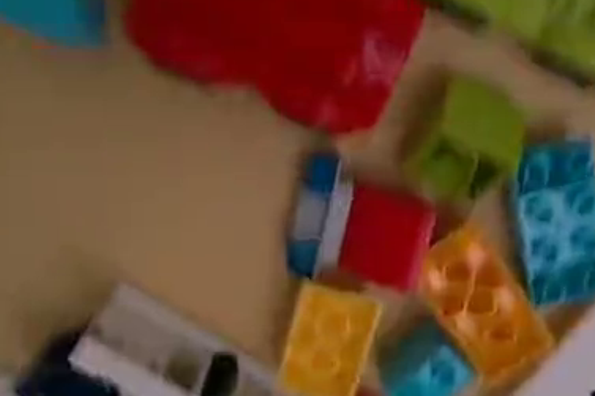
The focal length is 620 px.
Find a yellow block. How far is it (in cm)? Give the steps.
Position in the image: (329, 339)
Edge pixels: (288, 335), (369, 356)
Apparent span = sqrt((369 - 288)**2 + (356 - 335)**2) = 84 px
Real span ~ 3.3 cm
Distance = focal length * real span / apparent span = 620 * 3.3 / 84 = 24.4 cm
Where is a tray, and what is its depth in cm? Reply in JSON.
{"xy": [169, 171], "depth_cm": 24.7}
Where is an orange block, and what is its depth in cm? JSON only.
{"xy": [483, 300], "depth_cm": 24.3}
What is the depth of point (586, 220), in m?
0.238
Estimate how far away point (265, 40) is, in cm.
21.1
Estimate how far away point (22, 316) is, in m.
0.261
